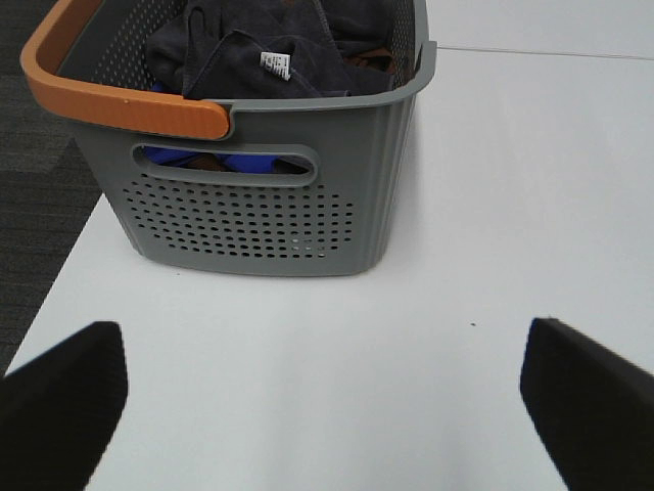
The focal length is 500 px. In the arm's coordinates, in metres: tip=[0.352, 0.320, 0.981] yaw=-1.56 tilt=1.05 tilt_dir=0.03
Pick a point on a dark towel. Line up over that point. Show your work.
Dark towel: at (296, 46)
Going straight down, the gripper lands: below the picture
Gap right in the picture: about -0.027 m
Gap up in the picture: about 0.379 m
Picture right, in the arm's axes = (cos(yaw), sin(yaw)) = (cos(-1.56), sin(-1.56)) = (0.011, -1.000)
Picture up, in the arm's axes = (-sin(yaw), cos(yaw)) = (1.000, 0.011)
Move = gap right * picture right + gap up * picture up = -0.027 * (0.011, -1.000) + 0.379 * (1.000, 0.011) = (0.379, 0.031) m
Goal = tip + move = (0.352, 0.320) + (0.379, 0.031) = (0.731, 0.351) m
Length of the move = sqrt(0.379^2 + 0.031^2) = 0.380 m
Lined up before the move (within 0.02 m)? 0.380 >= 0.02, so no
